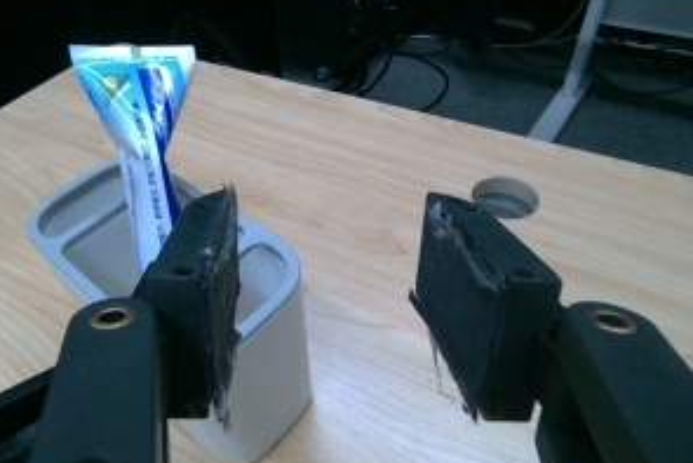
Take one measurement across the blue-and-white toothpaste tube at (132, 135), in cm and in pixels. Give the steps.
Real size ≈ 9.3 cm
Endpoints: (132, 48), (132, 236)
Size in pixels = 236 - 48 = 188 px
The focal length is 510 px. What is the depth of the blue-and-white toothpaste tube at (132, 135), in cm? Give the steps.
Distance = focal length × real size / size in pixels = 510 × 9.3 / 188 = 25.2 cm
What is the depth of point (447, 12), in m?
1.70
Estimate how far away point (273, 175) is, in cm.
44.9
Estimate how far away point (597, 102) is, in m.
1.59
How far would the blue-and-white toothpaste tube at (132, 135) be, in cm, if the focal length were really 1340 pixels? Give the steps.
Distance = focal length × real size / size in pixels = 1340 × 9.3 / 188 = 66.3 cm
